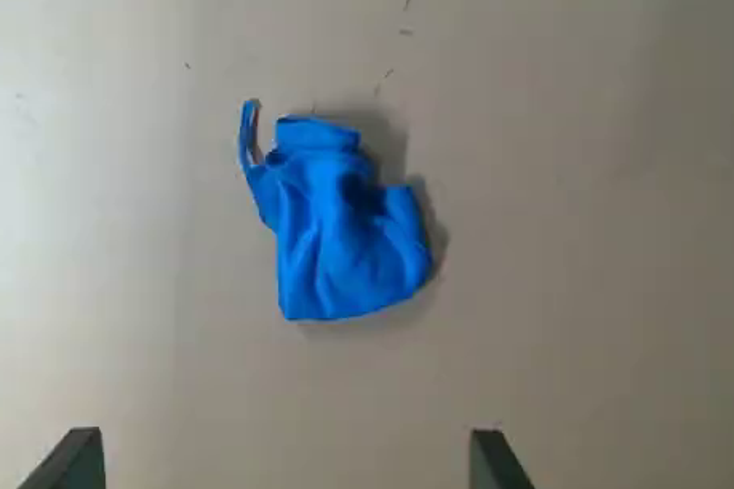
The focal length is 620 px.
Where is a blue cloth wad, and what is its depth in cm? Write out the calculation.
Pixel: (338, 240)
Opposite edges: (310, 115), (366, 313)
Apparent size = sqrt((366 - 310)^2 + (313 - 115)^2) = 206 px
Real size ≈ 14.2 cm
Distance = focal length * real size / apparent size = 620 * 14.2 / 206 = 42.7 cm
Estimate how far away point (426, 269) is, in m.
0.429
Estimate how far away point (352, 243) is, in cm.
40.5
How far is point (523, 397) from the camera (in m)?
0.484
